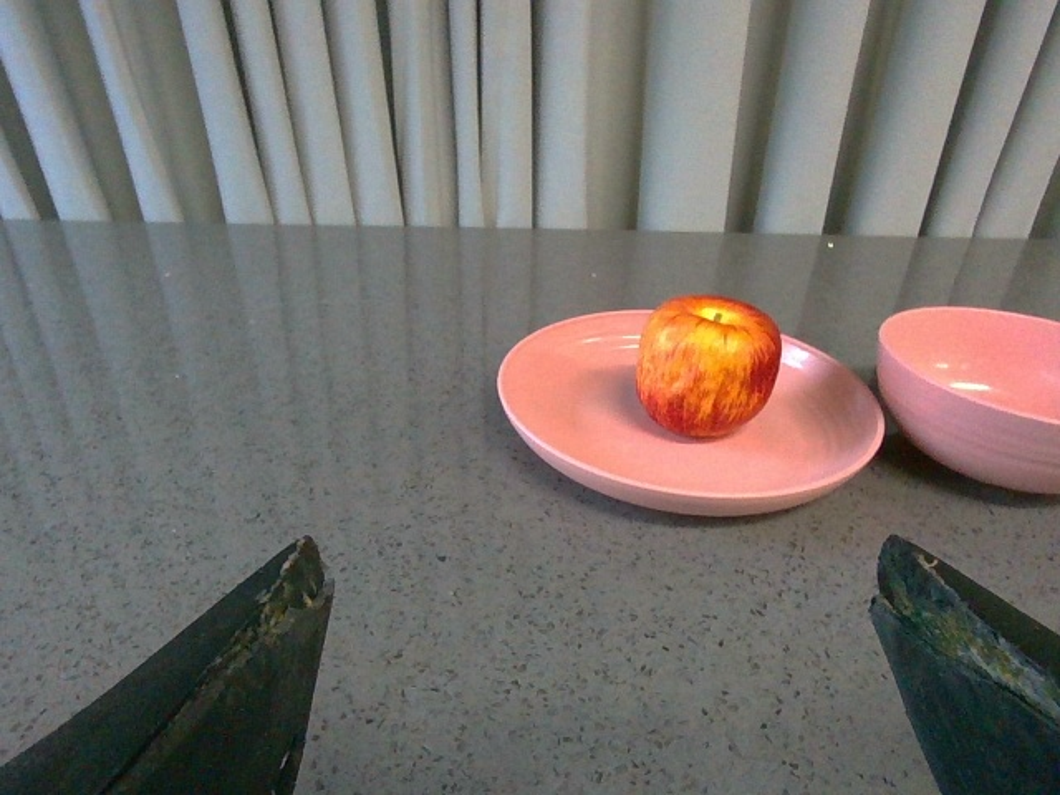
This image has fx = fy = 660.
Do you know how wide the apple is? A rough figure will do.

0.07 m

Would you say the apple or the bowl is farther from the camera?

the bowl

